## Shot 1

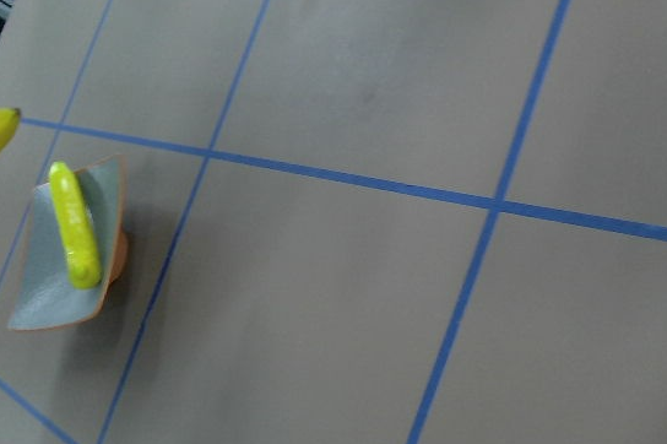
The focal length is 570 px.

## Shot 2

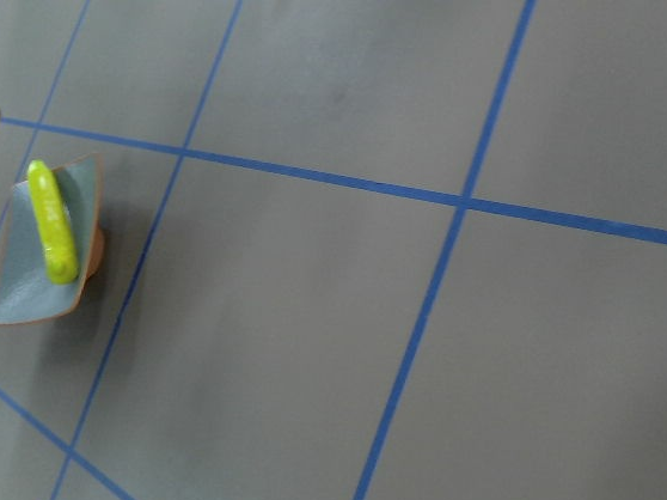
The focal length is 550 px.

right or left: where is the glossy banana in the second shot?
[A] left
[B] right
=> A
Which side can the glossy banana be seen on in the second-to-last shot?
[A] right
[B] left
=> B
